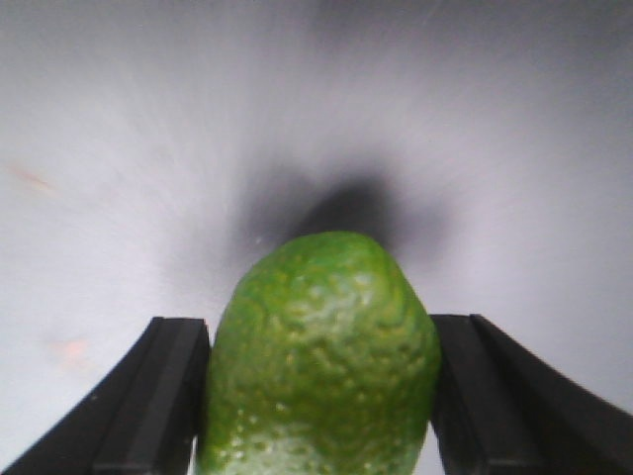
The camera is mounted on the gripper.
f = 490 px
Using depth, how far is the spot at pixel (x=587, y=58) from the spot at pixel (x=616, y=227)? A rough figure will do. 60 millimetres.
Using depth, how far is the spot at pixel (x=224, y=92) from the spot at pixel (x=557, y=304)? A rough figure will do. 142 millimetres.
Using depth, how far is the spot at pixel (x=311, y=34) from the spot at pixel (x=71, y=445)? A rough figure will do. 128 millimetres.
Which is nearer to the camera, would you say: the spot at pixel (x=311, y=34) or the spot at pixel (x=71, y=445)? The spot at pixel (x=71, y=445).
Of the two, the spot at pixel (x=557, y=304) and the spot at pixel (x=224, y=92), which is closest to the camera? The spot at pixel (x=224, y=92).
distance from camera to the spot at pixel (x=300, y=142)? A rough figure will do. 164 millimetres.
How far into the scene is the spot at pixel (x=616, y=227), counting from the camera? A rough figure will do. 177 millimetres.
